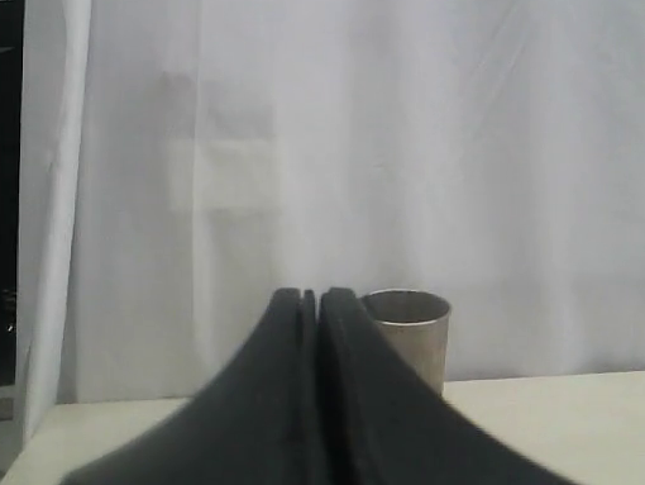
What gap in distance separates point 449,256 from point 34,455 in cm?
47.1

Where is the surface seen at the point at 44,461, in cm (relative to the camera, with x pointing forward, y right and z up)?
(61.6, -26.4, -20.7)

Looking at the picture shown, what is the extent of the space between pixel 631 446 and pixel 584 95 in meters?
0.36

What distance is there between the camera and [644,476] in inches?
21.85

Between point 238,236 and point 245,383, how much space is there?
596 millimetres

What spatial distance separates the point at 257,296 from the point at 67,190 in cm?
22.8

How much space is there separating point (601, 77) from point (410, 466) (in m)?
0.71

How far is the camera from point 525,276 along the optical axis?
2.366 feet

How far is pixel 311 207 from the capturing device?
682mm

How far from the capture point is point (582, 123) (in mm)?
685

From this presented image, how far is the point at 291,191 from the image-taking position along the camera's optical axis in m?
0.67

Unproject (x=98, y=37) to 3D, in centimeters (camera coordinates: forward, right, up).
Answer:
(62.3, -22.8, 20.8)

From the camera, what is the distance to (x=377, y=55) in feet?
2.13

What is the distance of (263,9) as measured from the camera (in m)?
0.63

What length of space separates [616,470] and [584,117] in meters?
0.36

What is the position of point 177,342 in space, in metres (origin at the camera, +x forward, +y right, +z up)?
(0.702, -0.160, -0.110)

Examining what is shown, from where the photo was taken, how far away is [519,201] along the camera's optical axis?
701mm

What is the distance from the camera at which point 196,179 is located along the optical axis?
65.7 centimetres
